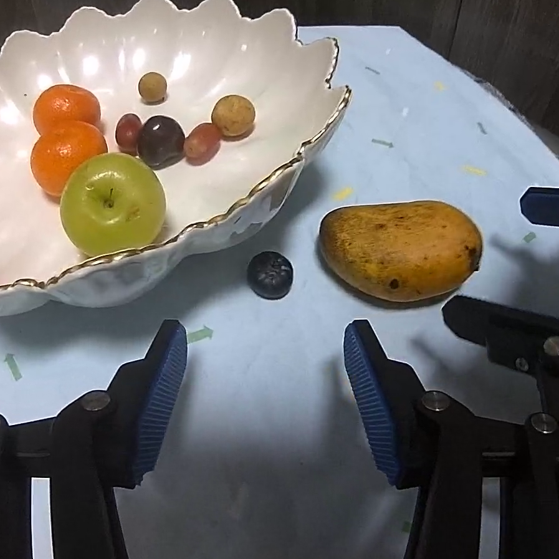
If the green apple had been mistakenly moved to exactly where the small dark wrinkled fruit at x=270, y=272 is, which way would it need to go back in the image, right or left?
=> left
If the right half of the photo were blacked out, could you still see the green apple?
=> yes
